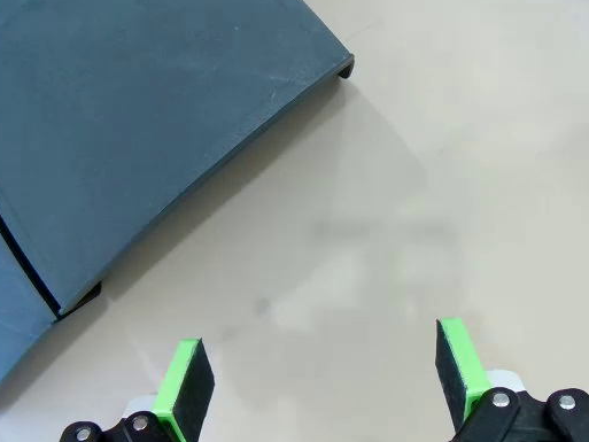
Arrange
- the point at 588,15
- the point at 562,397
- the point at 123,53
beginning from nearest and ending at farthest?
1. the point at 562,397
2. the point at 123,53
3. the point at 588,15

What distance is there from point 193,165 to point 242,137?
0.093 feet

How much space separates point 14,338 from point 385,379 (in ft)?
0.778

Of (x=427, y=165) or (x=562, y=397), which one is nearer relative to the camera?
(x=562, y=397)

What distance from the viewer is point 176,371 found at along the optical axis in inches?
4.63

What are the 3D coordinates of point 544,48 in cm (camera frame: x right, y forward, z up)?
(16.7, 22.8, 11.7)

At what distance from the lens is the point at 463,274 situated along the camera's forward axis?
22.8 centimetres

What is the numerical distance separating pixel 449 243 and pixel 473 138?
0.067 metres

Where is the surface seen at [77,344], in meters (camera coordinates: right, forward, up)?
(-0.167, 0.280, -0.094)

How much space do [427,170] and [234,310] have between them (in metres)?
0.146

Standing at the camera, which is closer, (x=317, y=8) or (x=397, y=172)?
(x=397, y=172)

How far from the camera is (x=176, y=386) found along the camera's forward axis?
11.0 centimetres

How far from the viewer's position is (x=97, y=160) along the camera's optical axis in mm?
205

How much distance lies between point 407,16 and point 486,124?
91mm

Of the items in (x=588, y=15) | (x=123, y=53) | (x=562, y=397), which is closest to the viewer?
(x=562, y=397)

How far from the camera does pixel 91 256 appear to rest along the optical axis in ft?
0.689

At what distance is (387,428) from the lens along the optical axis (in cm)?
22.7

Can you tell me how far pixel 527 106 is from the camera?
228mm

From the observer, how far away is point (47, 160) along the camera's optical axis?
0.206 m

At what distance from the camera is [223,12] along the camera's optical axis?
194mm

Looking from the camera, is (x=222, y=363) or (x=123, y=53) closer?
(x=123, y=53)

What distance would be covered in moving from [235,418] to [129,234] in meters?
0.136

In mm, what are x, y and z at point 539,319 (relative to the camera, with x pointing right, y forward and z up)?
(145, 214, -59)
